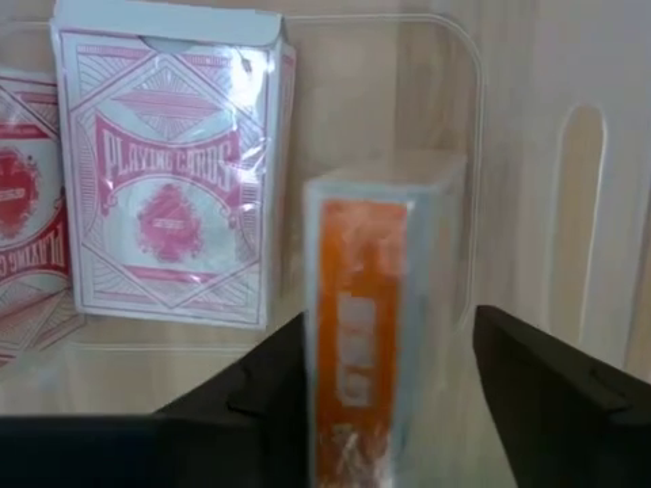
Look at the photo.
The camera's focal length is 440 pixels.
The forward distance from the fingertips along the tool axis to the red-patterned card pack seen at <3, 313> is 0.017 m.
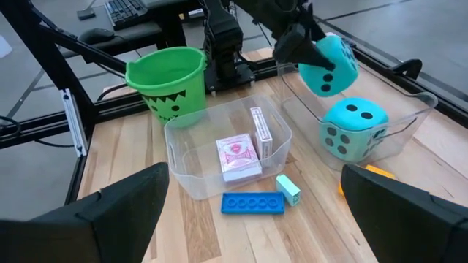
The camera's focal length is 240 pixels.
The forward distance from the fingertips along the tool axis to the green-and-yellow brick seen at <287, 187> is 0.215 m.
